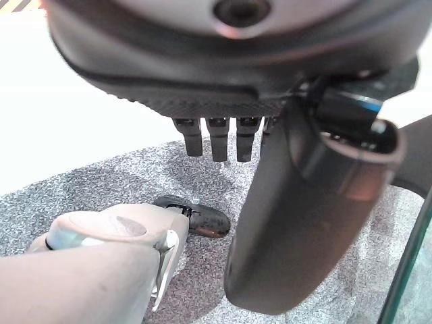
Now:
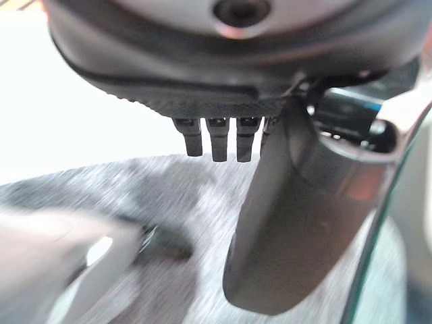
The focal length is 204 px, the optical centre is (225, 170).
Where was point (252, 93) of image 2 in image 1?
on the gripper
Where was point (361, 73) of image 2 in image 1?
on the gripper
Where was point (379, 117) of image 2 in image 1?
on the gripper
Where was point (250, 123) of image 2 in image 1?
on the gripper
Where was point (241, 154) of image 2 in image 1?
on the gripper
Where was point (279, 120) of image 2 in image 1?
on the gripper
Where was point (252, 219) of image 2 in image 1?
on the gripper
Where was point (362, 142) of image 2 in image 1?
on the gripper
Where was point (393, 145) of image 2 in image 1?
on the gripper
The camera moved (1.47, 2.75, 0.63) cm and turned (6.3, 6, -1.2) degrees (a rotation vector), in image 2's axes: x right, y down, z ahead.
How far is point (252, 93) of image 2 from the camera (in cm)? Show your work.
Same point in image 1: it moves with the camera, so can't triangulate
Depth by eye ≈ 5.7 cm
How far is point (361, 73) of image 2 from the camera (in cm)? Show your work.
Same point in image 1: it moves with the camera, so can't triangulate
Depth by eye ≈ 4.9 cm
